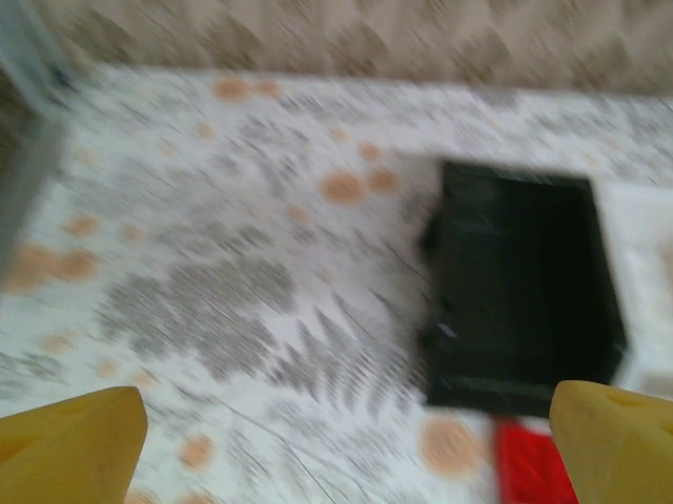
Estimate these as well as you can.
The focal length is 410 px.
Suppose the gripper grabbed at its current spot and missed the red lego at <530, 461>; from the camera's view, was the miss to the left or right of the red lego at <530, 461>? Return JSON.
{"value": "left"}
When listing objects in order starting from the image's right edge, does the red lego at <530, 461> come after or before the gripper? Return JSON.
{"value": "before"}
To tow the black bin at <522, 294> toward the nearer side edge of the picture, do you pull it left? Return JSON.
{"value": "no"}
